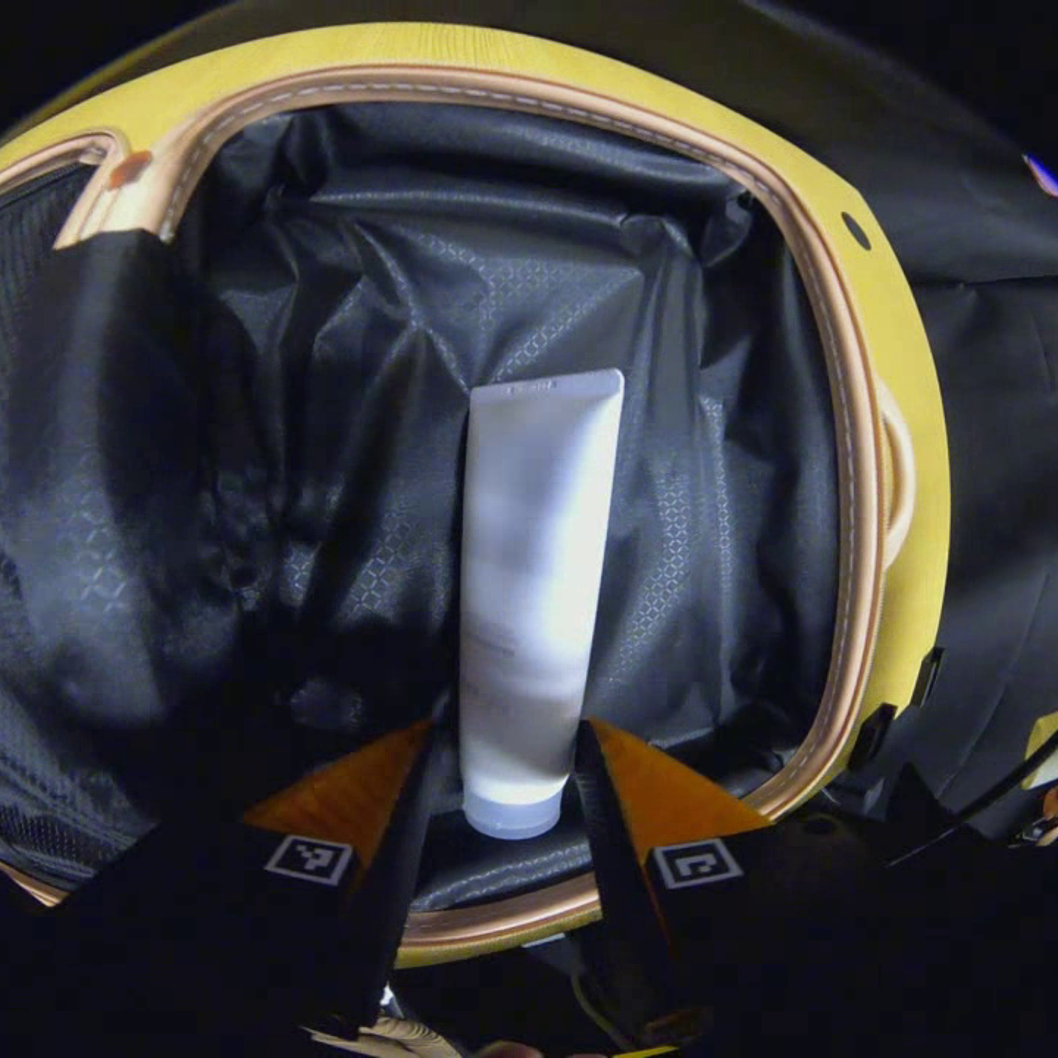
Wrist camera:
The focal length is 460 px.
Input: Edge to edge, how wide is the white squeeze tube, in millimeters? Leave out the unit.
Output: 37
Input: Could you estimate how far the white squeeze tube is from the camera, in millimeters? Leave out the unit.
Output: 115
